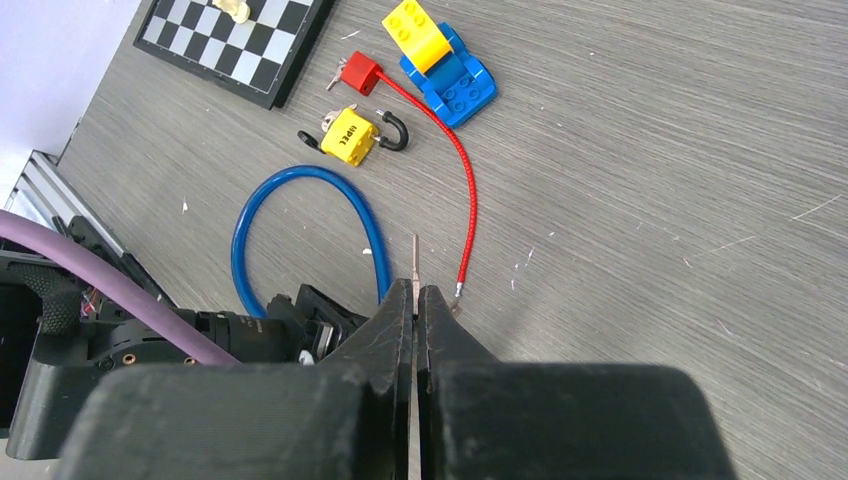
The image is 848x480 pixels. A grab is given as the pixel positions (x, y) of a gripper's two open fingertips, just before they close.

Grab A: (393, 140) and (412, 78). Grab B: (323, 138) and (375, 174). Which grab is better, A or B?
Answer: B

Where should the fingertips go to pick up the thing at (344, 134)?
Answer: [[344, 175], [404, 109]]

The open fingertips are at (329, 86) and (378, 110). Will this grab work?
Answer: No

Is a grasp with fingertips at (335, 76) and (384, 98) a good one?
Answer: Yes

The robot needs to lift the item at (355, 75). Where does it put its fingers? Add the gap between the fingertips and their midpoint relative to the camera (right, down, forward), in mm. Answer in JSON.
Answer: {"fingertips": [[357, 103], [388, 60]], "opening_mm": 53, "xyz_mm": [-55, -162, 438]}

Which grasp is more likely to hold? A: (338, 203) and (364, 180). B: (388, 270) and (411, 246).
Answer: A

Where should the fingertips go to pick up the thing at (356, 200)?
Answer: [[344, 208], [365, 183]]

